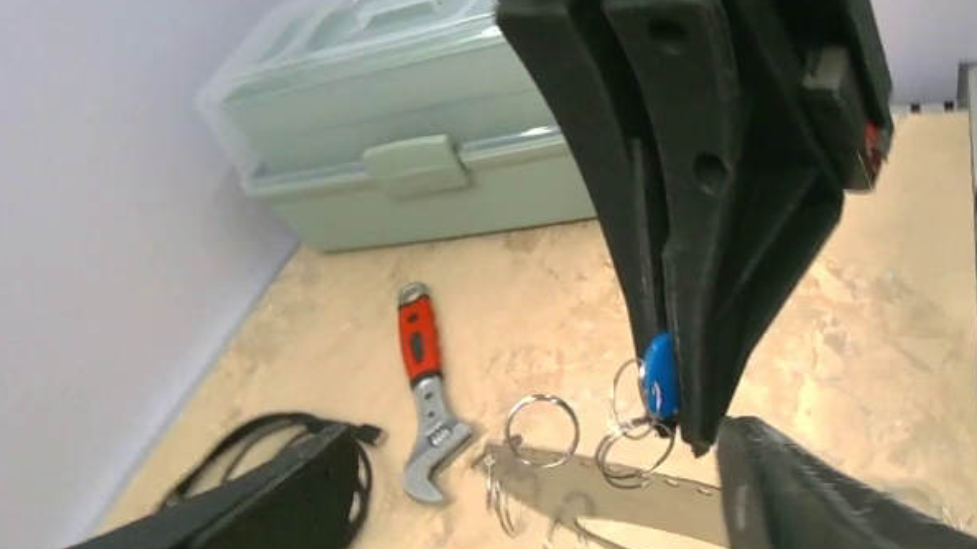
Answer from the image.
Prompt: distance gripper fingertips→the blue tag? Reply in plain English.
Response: approx 4 centimeters

